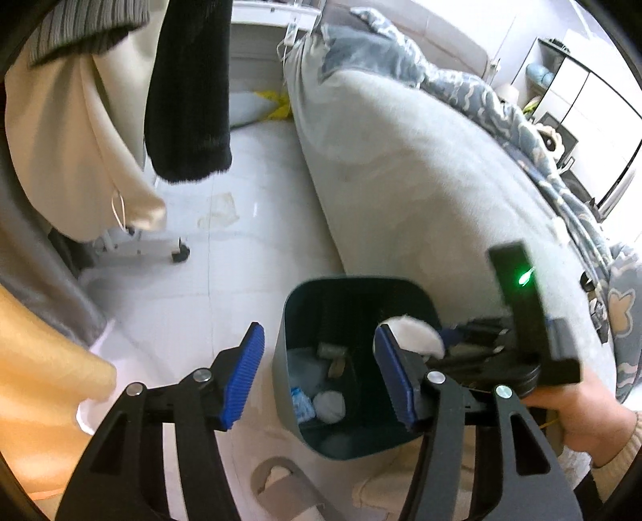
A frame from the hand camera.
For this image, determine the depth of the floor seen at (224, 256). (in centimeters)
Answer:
61.7 cm
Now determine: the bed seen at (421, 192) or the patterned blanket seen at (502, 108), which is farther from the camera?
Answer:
the patterned blanket
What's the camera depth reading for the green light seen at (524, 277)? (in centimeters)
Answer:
11.1 cm
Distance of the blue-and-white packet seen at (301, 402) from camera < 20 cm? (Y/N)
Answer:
N
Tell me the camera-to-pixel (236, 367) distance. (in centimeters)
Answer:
8.1 cm
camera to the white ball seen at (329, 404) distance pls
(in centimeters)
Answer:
44.3 cm
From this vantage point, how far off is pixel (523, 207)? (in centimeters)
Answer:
31.4 cm
